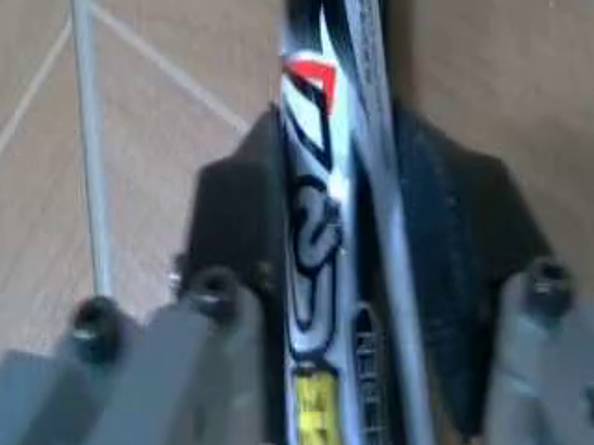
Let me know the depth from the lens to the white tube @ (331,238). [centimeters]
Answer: approx. 12.3 centimeters
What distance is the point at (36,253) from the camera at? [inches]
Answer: approx. 6.3 inches
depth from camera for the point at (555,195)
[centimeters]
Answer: approx. 14.9 centimeters
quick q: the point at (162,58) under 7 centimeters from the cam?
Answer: no
